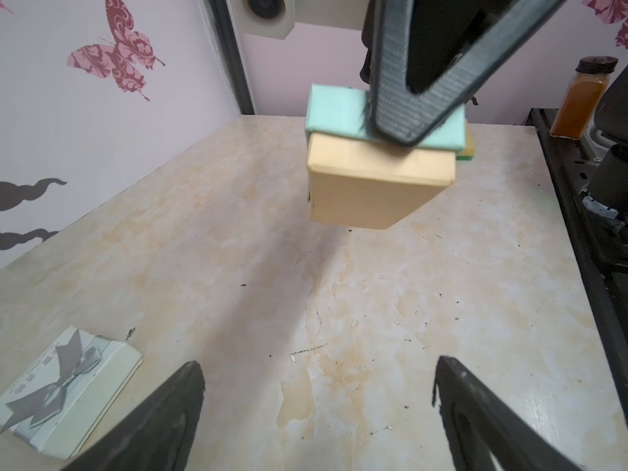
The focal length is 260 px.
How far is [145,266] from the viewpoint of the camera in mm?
355

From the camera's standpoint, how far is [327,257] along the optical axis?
12.79 inches

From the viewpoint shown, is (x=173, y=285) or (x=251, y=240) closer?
(x=173, y=285)

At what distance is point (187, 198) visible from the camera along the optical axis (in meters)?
0.467

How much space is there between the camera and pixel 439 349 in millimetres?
232

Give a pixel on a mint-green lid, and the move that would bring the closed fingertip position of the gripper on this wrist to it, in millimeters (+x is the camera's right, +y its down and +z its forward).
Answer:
(338,116), offset (6, -82, -16)

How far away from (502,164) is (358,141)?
45.1cm

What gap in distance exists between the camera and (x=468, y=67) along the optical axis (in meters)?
0.075

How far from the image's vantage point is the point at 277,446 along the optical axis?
0.199 metres

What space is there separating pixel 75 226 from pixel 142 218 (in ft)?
0.391

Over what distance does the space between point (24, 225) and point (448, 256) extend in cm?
64.2

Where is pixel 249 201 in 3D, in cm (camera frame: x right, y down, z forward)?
(-10.6, -5.3, 43.3)

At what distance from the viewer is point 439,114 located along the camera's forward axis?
0.248 feet

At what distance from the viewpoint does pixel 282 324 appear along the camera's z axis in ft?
0.882

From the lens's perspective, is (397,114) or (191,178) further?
(191,178)

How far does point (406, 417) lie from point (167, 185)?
0.515 meters

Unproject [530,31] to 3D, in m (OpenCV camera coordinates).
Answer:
(0.063, -0.055, 0.073)

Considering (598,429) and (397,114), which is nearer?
(397,114)
